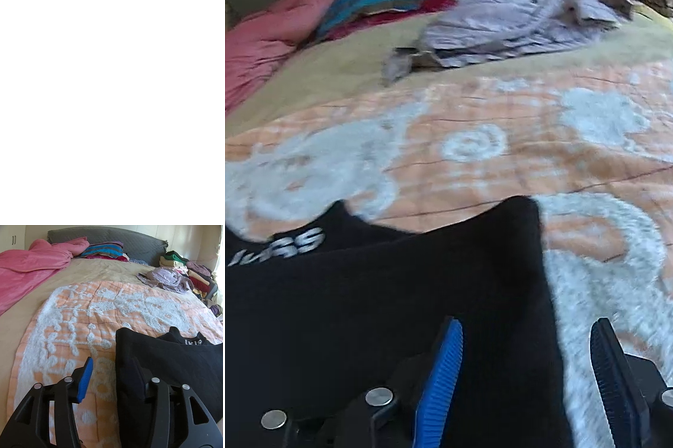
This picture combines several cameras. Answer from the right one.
| the spot at (314,11) compared to the black garment seen at (322,323), nearer | the black garment seen at (322,323) |
| camera-nearest of the spot at (529,155) and the spot at (384,100) | the spot at (529,155) |
| farther one between the spot at (419,127) and the spot at (274,442) | the spot at (419,127) |
| estimated depth of the spot at (278,33) | 1249 millimeters |
| the spot at (292,203) depth value | 339 millimeters |
| distance from the black garment seen at (322,323) to the spot at (384,100) | 382 millimeters |
